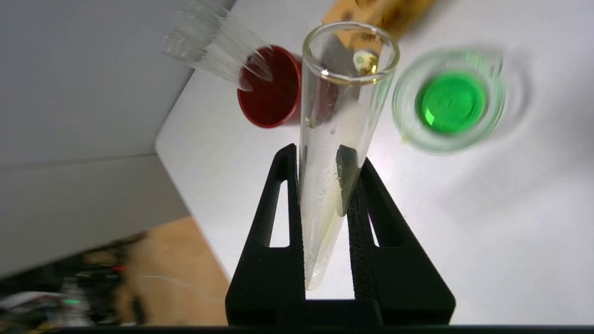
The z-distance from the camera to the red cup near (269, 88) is 34.4 centimetres.
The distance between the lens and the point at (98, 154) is 51.6 centimetres.
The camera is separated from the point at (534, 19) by 25.3 centimetres.
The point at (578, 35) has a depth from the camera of 24.0 centimetres.
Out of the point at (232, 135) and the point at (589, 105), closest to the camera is the point at (589, 105).
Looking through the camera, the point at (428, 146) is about 31.1 centimetres away.
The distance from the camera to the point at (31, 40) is 32.1 centimetres.
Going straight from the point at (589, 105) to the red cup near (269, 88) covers 28.8 centimetres.
